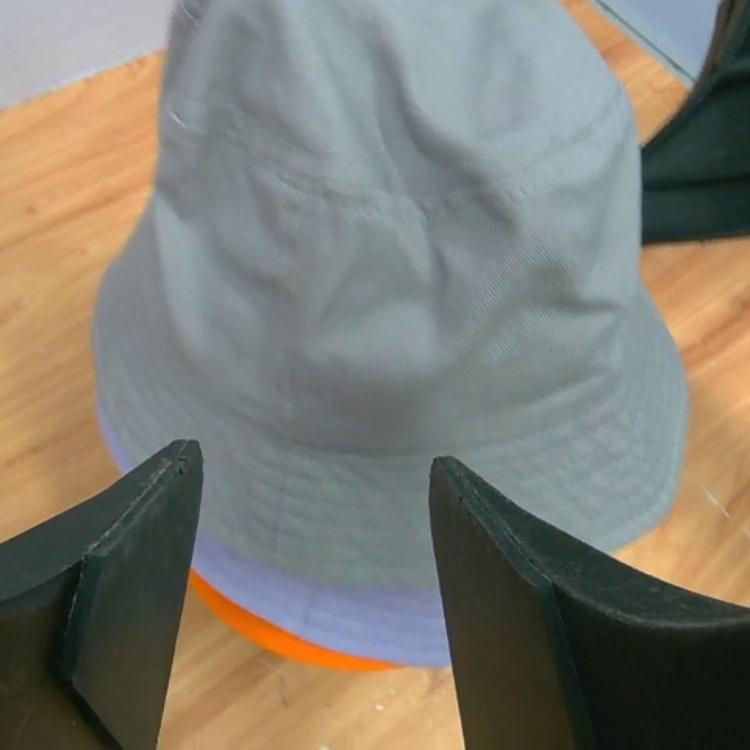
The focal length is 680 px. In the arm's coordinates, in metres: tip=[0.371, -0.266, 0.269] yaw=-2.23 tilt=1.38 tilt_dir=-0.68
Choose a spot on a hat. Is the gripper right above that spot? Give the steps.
Hat: pixel (377, 311)
Spot straight below the gripper: (299, 547)
Error right in the image ~ 0.016 m
Error up in the image ~ 0.048 m
Image right, in the arm's axes = (cos(yaw), sin(yaw)) = (cos(-2.23), sin(-2.23)) = (-0.612, -0.790)
Image up, in the arm's axes = (-sin(yaw), cos(yaw)) = (0.790, -0.612)
Move = error right * image right + error up * image up = 0.016 * (-0.612, -0.790) + 0.048 * (0.790, -0.612) = (0.028, -0.042) m
Target = tip + move = (0.371, -0.266) + (0.028, -0.042) = (0.399, -0.308) m
Length of the move = sqrt(0.028**2 + (-0.042)**2) = 0.050 m
Lined up (within 0.02 m)? 0.050 >= 0.02, so no
